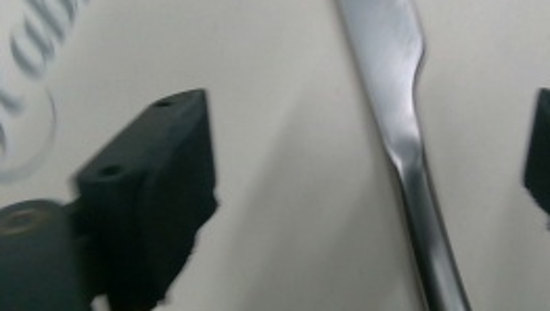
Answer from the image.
Please compare pixel (x=254, y=199) and pixel (x=178, y=120) and say which is nearer to the camera. Reply in plain English.

It's pixel (x=178, y=120).

In this picture, how far from the camera is the knife @ (x=410, y=130)? Reply in plain English.

Roughly 13.1 centimetres.

Compute the depth of pixel (x=433, y=55) in camera coordinates. Reply in plain English.

It's 13.1 centimetres away.

How far away from the viewer does pixel (x=431, y=49) sit? Reply in plain English.

Close to 13.1 centimetres.

Checking: how far is pixel (x=44, y=84) from my camera right now? Reply in plain English.

The camera is 13.6 centimetres from pixel (x=44, y=84).

Estimate the distance between the camera and pixel (x=141, y=26). Reply in plain English.

It's about 13.5 centimetres away.

depth from camera for pixel (x=88, y=103)
Reply in plain English.

13.6 centimetres or so.

